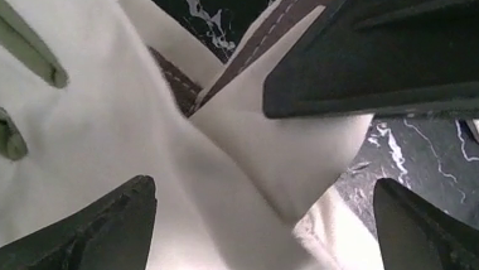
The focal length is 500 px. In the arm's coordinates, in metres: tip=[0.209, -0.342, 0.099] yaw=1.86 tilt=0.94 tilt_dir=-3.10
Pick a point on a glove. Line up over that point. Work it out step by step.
Glove: pixel (25, 100)
Spot straight below the gripper: (255, 186)
Error right in the picture ~ -0.077 m
Error up in the picture ~ 0.030 m
Picture right, in the arm's axes = (cos(yaw), sin(yaw)) = (cos(1.86), sin(1.86)) = (-0.285, 0.958)
Picture up, in the arm's axes = (-sin(yaw), cos(yaw)) = (-0.958, -0.285)
Move = error right * picture right + error up * picture up = -0.077 * (-0.285, 0.958) + 0.030 * (-0.958, -0.285) = (-0.007, -0.082) m
Target = tip + move = (0.209, -0.342) + (-0.007, -0.082) = (0.202, -0.424) m
Distance to move = sqrt((-0.007)**2 + (-0.082)**2) = 0.082 m
Lined up to begin with (within 0.02 m)? 0.082 >= 0.02, so no
